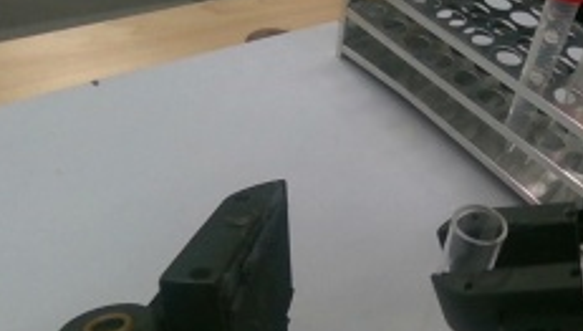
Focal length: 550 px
Report the depth value at the spot at pixel (117,264). (Unit: inches)
11.2 inches

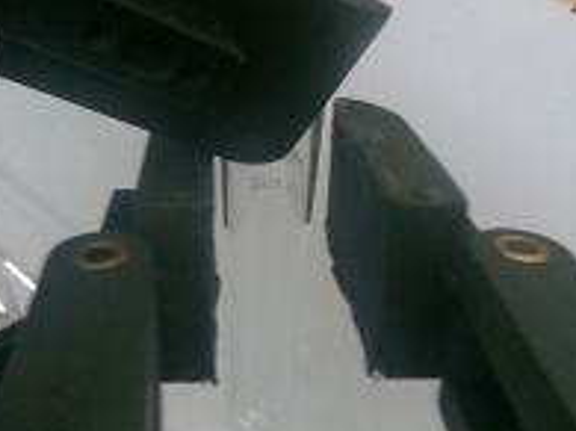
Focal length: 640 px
Report the depth value at the spot at pixel (350,370). (Unit: inches)
8.3 inches

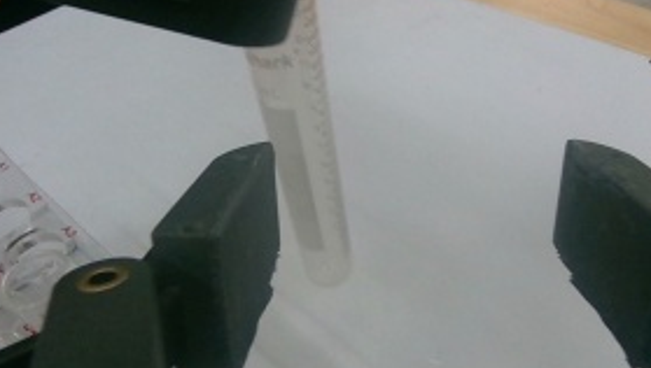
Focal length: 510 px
Report the depth value at the spot at pixel (397,31). (Unit: inches)
14.1 inches

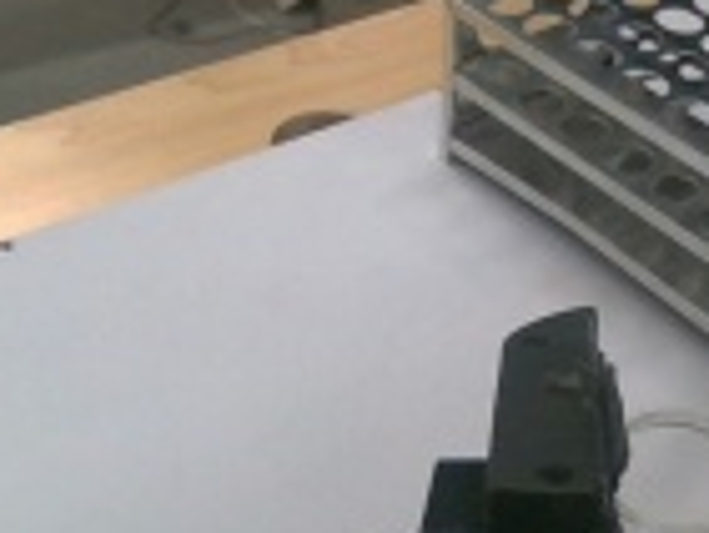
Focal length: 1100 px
Report the depth value at the spot at pixel (460,253). (Unit: inches)
16.5 inches

